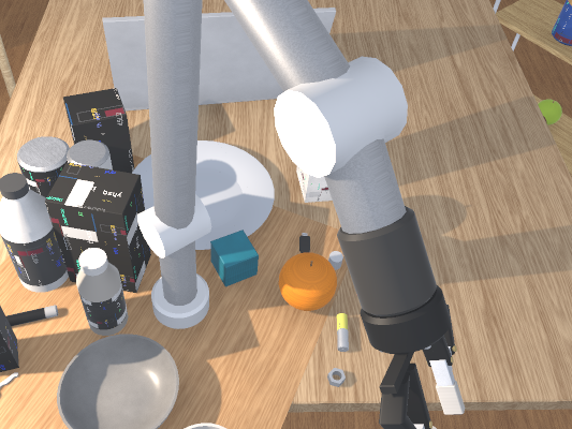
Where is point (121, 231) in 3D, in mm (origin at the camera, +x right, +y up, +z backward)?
(-193, -19, -726)

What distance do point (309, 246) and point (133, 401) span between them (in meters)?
0.322

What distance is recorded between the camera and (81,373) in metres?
0.730

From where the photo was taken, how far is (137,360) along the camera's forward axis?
29.70 inches

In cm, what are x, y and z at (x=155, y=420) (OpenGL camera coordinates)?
(-14.9, -23.5, -70.5)

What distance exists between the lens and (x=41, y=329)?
78.2 centimetres

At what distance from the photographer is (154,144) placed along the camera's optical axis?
56.5cm

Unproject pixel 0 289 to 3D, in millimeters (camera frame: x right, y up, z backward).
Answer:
(-373, -97, -815)

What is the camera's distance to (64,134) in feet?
3.309

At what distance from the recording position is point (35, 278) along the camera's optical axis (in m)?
0.791

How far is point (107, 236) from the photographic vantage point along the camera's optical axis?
739 millimetres

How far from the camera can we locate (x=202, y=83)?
1028 mm

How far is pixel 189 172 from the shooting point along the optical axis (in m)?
0.596

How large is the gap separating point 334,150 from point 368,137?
2.7cm
